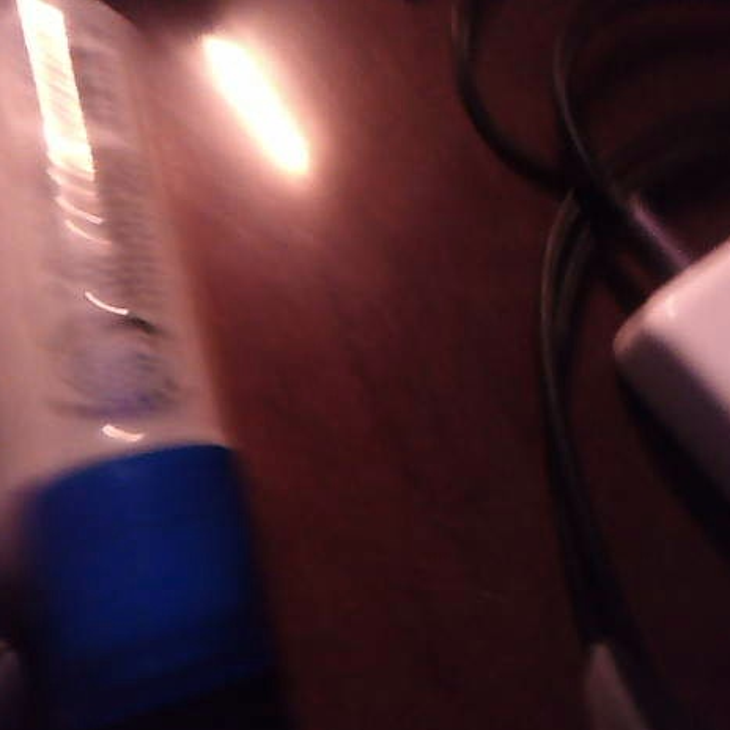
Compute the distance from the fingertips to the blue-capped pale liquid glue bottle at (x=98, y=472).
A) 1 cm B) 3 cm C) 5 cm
C)
